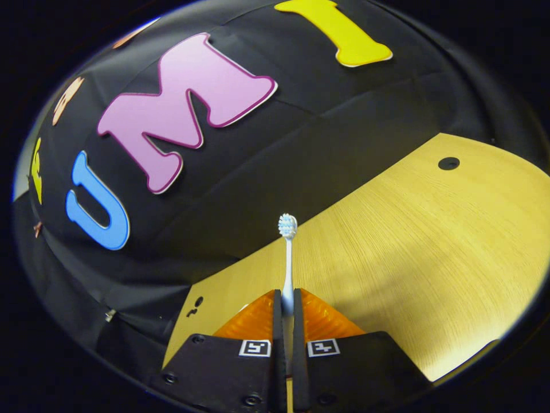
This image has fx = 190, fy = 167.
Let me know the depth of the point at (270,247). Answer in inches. 19.7 inches
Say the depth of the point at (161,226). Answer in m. 0.430 metres
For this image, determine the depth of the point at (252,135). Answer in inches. 12.7 inches
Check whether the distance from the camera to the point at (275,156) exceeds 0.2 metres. yes
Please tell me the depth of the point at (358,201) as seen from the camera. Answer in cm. 38.5 centimetres
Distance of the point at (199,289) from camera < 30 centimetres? no
